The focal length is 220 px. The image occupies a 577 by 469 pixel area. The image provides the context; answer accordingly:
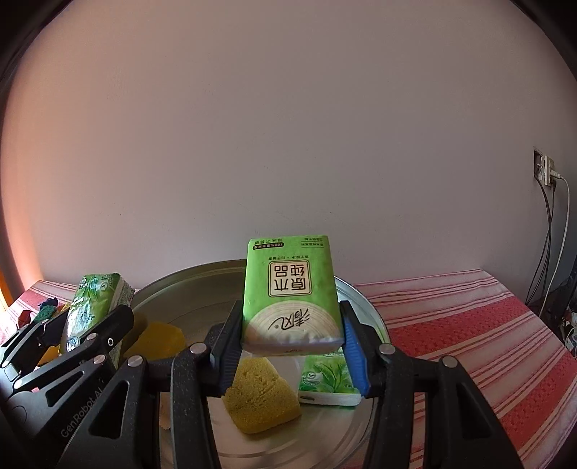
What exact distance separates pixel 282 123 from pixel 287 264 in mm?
216

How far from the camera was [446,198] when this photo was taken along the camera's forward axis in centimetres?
29.0

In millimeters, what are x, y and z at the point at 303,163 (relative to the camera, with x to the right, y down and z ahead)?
(18, -111, 274)

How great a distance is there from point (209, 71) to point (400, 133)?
278 mm

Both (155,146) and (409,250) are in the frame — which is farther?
(409,250)

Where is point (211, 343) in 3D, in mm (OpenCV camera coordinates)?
(-32, 38, 80)

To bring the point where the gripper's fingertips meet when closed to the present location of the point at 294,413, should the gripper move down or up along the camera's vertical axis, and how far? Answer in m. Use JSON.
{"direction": "down", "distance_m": 0.087}

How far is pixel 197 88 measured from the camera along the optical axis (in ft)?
0.74

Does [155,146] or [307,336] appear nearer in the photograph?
[307,336]

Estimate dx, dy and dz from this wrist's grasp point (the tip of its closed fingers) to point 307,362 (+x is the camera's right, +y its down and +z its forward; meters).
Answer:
(0.013, 0.056, 0.036)

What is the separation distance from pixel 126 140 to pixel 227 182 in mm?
193

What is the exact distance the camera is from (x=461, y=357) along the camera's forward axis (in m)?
0.17

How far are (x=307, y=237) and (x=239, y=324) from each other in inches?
2.43

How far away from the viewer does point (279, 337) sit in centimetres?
9.3

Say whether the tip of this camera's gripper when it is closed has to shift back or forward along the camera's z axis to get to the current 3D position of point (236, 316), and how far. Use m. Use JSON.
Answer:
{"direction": "back", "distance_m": 0.030}

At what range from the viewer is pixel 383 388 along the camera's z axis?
0.194 feet

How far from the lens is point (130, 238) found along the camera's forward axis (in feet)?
1.02

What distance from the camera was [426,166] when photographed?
0.27 meters

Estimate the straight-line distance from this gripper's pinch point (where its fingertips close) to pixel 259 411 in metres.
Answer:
0.09

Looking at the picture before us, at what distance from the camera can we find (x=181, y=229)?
0.31 m

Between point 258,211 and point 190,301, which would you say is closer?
point 190,301

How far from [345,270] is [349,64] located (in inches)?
12.08

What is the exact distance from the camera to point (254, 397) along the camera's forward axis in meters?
0.14

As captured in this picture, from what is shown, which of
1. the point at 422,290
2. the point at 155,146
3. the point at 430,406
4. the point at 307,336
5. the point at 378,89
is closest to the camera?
the point at 430,406

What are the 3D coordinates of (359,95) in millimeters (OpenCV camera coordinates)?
(92, -204, 233)

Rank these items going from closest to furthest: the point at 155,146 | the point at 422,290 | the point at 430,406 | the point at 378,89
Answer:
the point at 430,406
the point at 378,89
the point at 155,146
the point at 422,290

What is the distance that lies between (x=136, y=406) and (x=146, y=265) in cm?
35.4
